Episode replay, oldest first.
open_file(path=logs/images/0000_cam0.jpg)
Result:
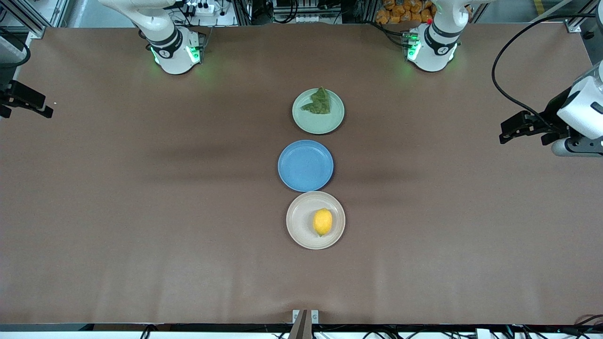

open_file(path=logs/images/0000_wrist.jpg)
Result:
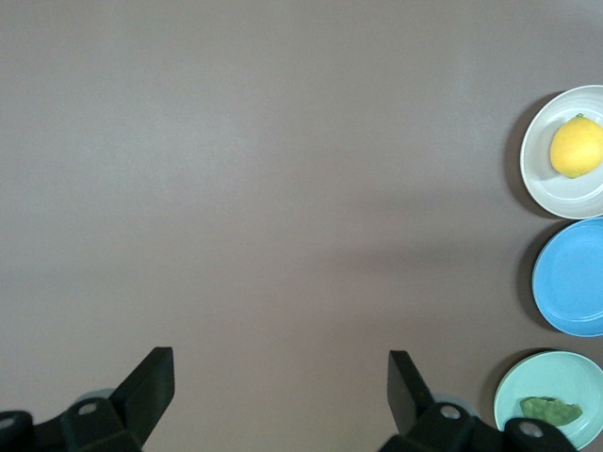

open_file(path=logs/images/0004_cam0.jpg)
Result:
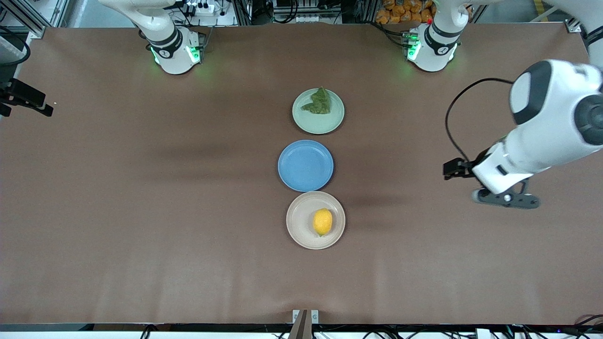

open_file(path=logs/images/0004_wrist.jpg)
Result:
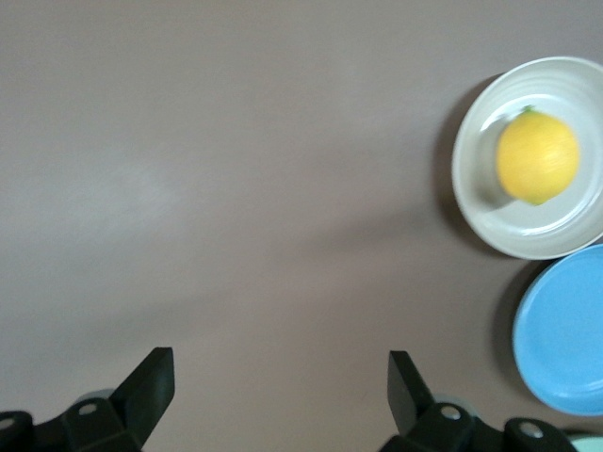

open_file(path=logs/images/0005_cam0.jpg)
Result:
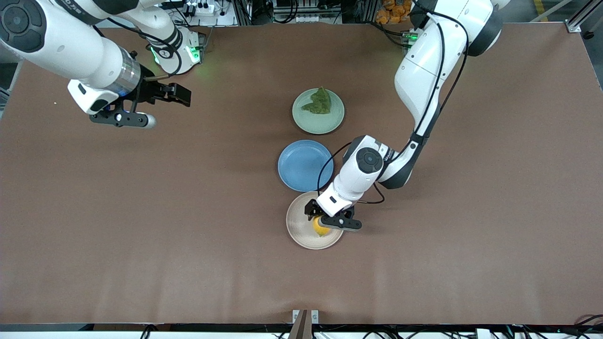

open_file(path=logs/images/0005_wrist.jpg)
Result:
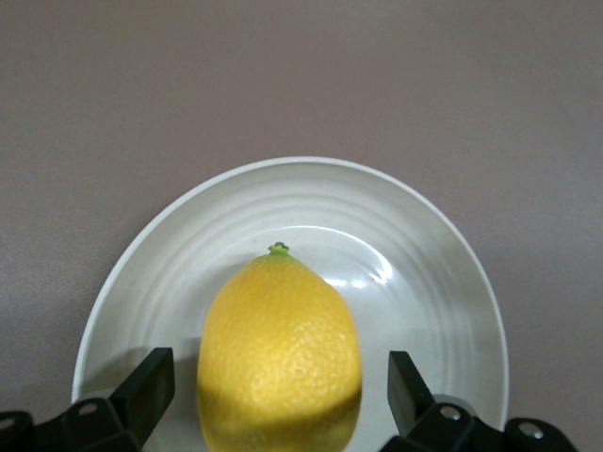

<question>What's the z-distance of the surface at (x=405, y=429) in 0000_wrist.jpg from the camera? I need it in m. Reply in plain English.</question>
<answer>Approximately 0.114 meters.</answer>
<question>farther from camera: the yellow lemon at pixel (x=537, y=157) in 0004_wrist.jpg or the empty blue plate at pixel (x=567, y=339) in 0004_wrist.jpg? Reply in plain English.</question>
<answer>Looks like the empty blue plate.</answer>
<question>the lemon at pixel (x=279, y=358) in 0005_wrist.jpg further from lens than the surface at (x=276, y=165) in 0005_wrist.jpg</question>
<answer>No.</answer>
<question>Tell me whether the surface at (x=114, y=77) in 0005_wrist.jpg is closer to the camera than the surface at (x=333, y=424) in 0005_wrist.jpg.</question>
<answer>No.</answer>
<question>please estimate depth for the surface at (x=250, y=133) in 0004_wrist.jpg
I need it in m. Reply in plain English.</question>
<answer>Estimated at 0.360 meters.</answer>
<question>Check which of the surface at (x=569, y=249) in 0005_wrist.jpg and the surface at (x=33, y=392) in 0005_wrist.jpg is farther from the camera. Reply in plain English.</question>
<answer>The surface at (x=569, y=249) in 0005_wrist.jpg is deeper.</answer>
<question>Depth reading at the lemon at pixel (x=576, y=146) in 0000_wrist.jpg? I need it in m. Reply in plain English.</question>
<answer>Depth: 0.506 meters.</answer>
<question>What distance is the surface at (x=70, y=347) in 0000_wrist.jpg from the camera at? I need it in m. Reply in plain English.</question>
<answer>I'd say 0.604 meters.</answer>
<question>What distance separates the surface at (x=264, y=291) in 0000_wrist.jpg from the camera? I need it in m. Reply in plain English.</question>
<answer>About 0.595 meters from the camera.</answer>
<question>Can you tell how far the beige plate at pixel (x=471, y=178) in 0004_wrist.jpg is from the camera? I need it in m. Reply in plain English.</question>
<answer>That's 0.370 meters.</answer>
